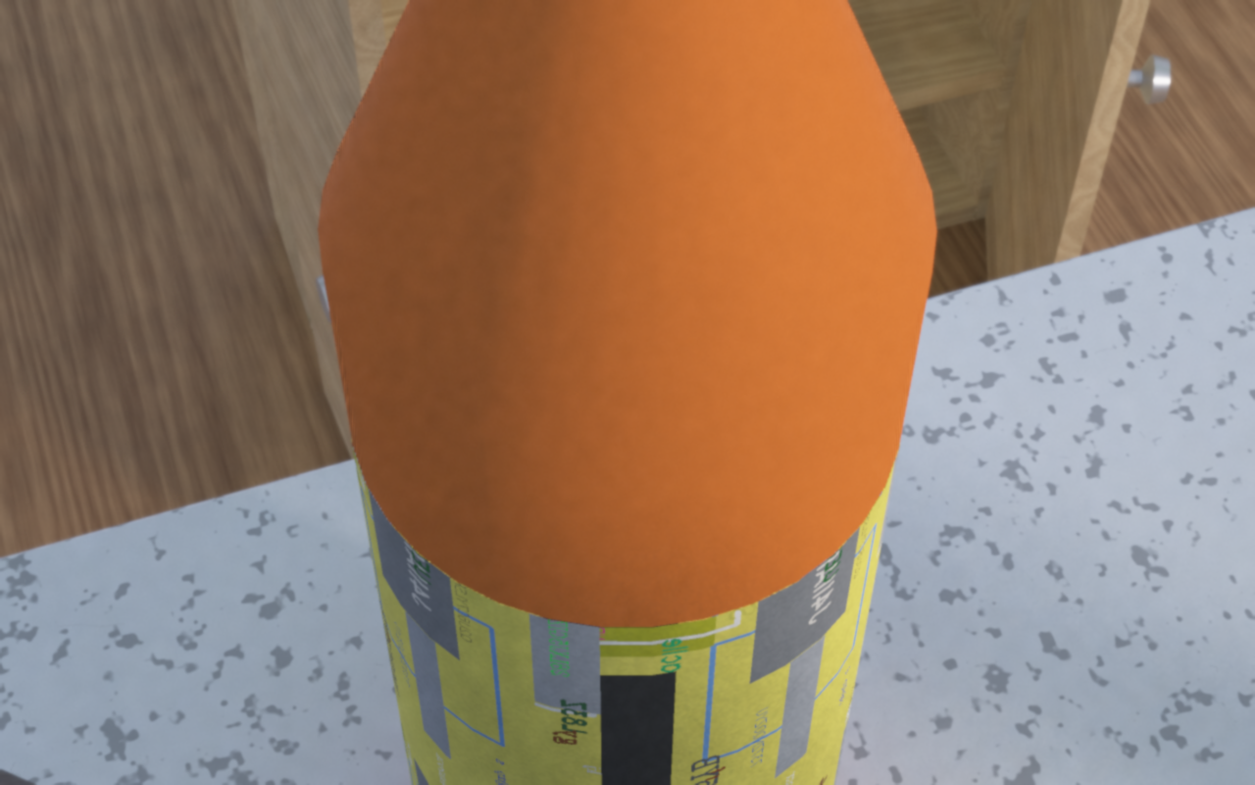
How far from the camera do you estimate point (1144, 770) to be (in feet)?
1.339

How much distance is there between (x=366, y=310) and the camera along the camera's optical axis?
233 millimetres

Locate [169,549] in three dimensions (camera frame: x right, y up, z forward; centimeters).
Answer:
(-10.0, -3.4, 44.0)

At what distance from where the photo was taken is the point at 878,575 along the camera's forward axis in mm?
436

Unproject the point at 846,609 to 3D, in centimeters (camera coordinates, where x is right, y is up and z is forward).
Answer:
(3.0, -3.0, 28.1)

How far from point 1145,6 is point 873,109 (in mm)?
883

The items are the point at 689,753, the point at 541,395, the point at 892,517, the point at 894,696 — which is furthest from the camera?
the point at 892,517

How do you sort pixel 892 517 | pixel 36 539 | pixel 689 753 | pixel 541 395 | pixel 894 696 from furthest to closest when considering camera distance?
pixel 36 539, pixel 892 517, pixel 894 696, pixel 689 753, pixel 541 395

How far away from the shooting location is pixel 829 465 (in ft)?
0.794

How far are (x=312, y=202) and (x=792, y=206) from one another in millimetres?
991

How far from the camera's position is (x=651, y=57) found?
7.99 inches

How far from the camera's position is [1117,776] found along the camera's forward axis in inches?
16.04

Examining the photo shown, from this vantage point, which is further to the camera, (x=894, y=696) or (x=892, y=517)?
(x=892, y=517)

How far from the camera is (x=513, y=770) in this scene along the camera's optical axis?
29.3cm

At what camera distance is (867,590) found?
0.948 ft

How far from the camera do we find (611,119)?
0.206 metres

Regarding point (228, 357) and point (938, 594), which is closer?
point (938, 594)

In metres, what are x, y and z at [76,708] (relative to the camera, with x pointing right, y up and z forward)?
(-0.113, -0.065, 0.416)

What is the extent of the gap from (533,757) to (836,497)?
0.067 meters

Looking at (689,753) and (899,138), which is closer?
(899,138)

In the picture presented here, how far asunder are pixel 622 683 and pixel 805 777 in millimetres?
60

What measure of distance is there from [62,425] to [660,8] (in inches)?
51.36
